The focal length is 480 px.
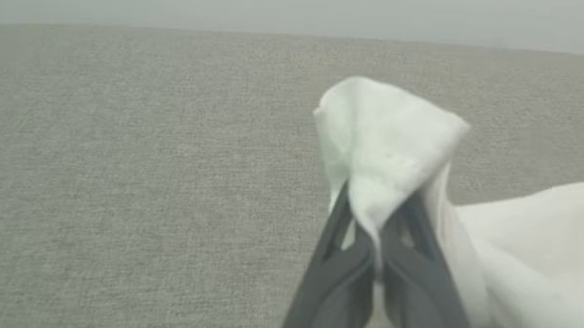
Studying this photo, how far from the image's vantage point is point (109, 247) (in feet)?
0.744

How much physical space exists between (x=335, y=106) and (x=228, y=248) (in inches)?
5.62

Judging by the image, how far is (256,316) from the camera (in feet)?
0.649

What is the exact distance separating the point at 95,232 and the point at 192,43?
22.1cm

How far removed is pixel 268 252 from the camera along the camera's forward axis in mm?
223

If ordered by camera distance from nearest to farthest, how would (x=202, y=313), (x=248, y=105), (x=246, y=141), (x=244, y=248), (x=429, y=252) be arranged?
(x=429, y=252) → (x=202, y=313) → (x=244, y=248) → (x=246, y=141) → (x=248, y=105)

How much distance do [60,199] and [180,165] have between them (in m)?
0.056

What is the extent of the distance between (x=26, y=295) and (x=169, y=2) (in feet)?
1.471

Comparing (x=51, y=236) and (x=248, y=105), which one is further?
(x=248, y=105)

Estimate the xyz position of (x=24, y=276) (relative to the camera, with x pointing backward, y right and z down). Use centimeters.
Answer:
(-21.7, -10.6, 4.5)

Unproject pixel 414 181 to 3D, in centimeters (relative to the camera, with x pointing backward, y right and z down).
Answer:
(-8.1, 2.1, 0.3)

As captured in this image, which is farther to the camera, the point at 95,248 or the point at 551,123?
the point at 551,123

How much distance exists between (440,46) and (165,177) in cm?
27.5

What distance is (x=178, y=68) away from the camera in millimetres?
367

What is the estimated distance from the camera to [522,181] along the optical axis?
0.254 m

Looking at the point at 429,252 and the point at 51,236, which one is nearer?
the point at 429,252

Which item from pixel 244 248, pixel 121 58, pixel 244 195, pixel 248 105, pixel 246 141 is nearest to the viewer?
pixel 244 248

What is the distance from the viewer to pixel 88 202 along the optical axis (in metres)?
0.249

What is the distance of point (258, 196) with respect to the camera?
24.9 cm

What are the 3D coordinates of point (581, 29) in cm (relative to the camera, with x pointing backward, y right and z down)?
(-57.9, 39.2, -18.6)

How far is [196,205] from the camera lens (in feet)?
0.807

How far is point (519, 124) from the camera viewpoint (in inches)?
11.81

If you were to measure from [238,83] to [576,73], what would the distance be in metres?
0.283
